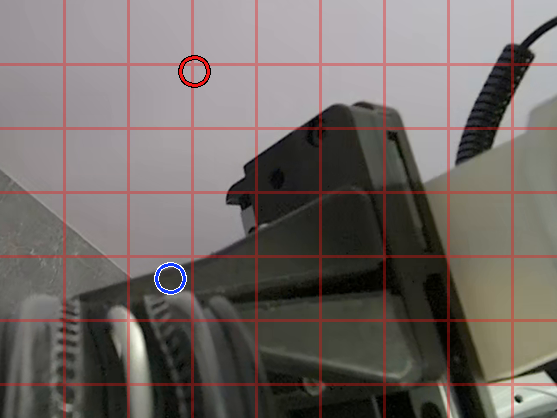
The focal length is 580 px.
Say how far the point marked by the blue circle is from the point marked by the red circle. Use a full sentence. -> As the crow flies, the point marked by the blue circle to the point marked by the red circle is 59.0 cm.
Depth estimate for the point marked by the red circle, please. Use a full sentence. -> Measured from the camera, the point marked by the red circle is 67.4 cm away.
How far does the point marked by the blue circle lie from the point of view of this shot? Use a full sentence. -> The z-distance from the camera to the point marked by the blue circle is 11.2 cm.
